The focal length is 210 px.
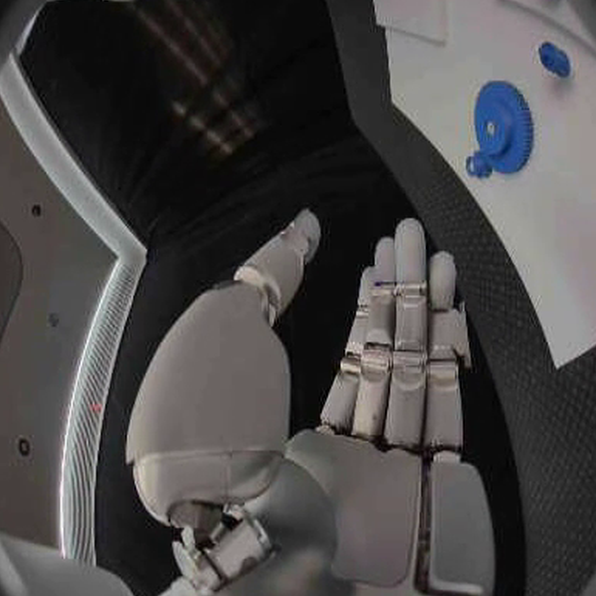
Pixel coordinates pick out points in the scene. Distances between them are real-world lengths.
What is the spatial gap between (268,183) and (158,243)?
3.327ft

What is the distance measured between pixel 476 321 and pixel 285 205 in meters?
1.20

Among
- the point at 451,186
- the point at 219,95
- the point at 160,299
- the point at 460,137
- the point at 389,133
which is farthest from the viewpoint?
the point at 160,299

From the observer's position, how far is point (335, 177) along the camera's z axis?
4.144 ft

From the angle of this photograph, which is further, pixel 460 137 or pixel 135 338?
pixel 135 338

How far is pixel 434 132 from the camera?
0.681ft

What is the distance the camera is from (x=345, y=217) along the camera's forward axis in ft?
3.65

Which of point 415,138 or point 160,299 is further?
point 160,299

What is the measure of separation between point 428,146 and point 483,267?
0.510 ft

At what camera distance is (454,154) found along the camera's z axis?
18.3 centimetres

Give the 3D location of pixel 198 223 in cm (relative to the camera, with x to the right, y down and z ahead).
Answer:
(-75.6, -45.8, 148.3)

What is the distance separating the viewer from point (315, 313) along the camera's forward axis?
0.79m

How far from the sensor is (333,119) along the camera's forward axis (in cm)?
123.0

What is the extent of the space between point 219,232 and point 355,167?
0.97 meters

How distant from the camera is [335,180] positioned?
4.115ft

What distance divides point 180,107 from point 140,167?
44.1 centimetres

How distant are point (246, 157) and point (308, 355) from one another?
3.872 ft

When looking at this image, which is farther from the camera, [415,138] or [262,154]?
[262,154]

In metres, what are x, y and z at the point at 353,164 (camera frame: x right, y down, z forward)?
(0.361, -0.713, 1.272)

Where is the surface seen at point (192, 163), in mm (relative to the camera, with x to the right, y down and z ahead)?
(-718, -736, 1236)

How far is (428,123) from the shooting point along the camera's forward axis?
0.21 metres

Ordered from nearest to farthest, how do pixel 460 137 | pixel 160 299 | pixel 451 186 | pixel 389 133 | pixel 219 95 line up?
1. pixel 460 137
2. pixel 451 186
3. pixel 389 133
4. pixel 219 95
5. pixel 160 299

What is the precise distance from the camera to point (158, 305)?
1.27 meters
